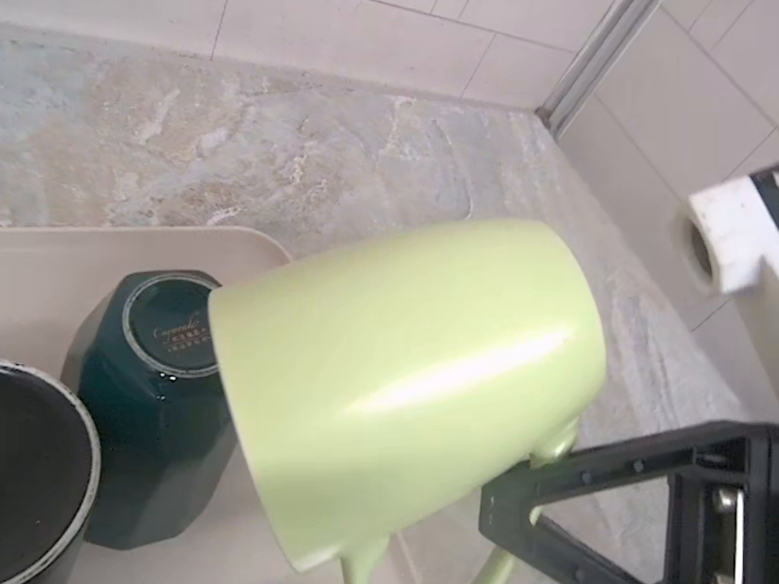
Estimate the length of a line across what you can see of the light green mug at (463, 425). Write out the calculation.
Actual size ≈ 10.1 cm
Edges: (256, 489), (600, 384)
Size in the image = sqrt((600 - 256)^2 + (489 - 384)^2) = 360 px
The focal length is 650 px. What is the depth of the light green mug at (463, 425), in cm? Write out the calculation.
Depth = focal length * actual size / size in the image = 650 * 10.1 / 360 = 18.2 cm
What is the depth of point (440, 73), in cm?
72.5
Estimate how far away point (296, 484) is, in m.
0.16
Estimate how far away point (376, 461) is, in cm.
16.6
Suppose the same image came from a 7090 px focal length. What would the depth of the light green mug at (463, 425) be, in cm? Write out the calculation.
Depth = focal length * actual size / size in the image = 7090 * 10.1 / 360 = 198.9 cm
